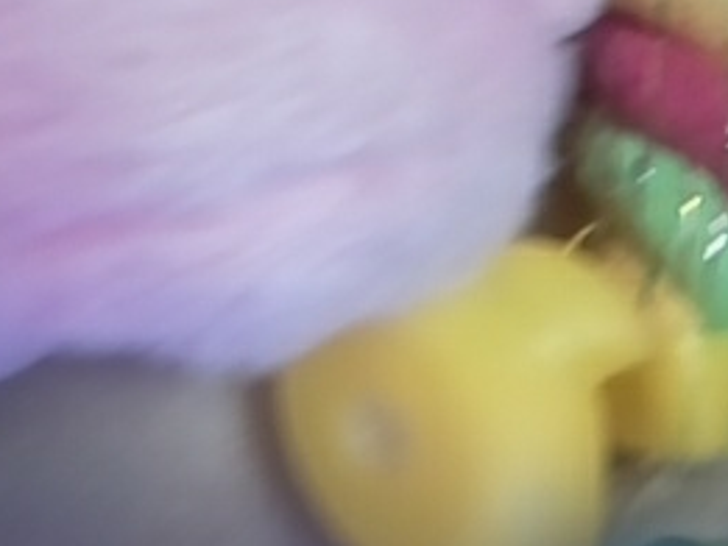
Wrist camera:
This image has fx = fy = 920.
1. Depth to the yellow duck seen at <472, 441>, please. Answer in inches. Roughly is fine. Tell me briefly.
3 inches from the camera.
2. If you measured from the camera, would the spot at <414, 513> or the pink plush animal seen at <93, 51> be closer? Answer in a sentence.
The pink plush animal seen at <93, 51> sits closer.
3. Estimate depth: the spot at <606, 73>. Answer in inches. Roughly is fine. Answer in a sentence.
Its depth is about 3 inches.
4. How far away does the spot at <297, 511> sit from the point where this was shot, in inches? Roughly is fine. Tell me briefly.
Roughly 4 inches.
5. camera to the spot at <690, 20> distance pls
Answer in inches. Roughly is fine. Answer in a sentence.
The depth is 3 inches.
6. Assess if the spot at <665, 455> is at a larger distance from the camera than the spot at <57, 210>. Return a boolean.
true
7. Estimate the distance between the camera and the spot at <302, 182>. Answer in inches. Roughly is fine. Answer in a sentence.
Its depth is about 2 inches.
